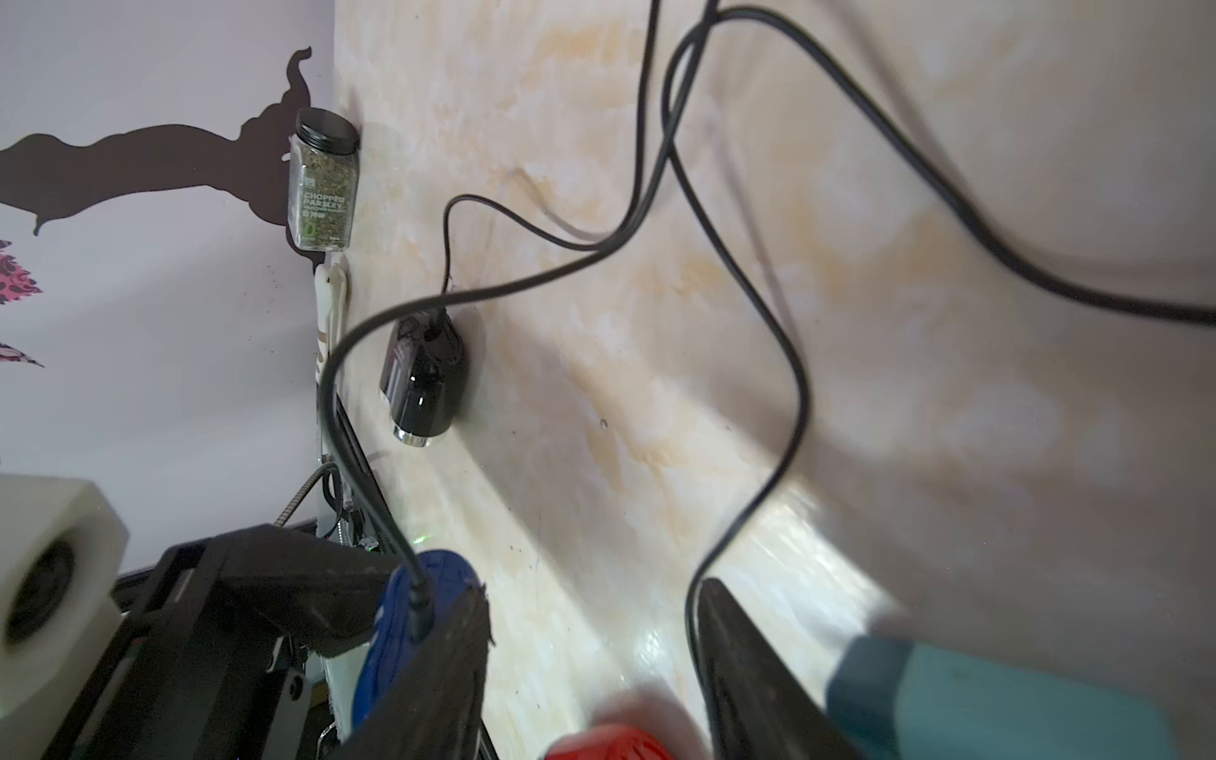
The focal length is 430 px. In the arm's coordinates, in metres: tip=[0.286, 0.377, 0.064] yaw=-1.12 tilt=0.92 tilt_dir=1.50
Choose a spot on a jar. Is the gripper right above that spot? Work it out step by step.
Jar: at (323, 178)
Going straight down, the gripper lands at: (720, 540)
Offset right in the picture ≈ -0.350 m
Offset up in the picture ≈ 0.178 m
Picture right, in the arm's axes = (cos(yaw), sin(yaw)) = (cos(-1.12), sin(-1.12)) = (0.436, -0.900)
Picture up, in the arm's axes = (-sin(yaw), cos(yaw)) = (0.900, 0.436)
Move = offset right × picture right + offset up × picture up = -0.350 × (0.436, -0.900) + 0.178 × (0.900, 0.436) = (0.008, 0.393) m
Target = tip + move = (0.286, 0.377) + (0.008, 0.393) = (0.294, 0.770) m
Length of the move = √(0.008² + 0.393²) = 0.393 m
Lined up (within 0.02 m)? 0.393 ≥ 0.02, so no
